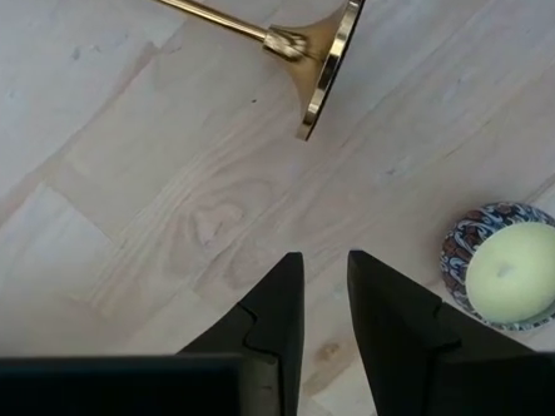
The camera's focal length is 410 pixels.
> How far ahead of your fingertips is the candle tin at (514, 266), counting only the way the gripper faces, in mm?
78
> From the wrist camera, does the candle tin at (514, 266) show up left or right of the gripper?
right
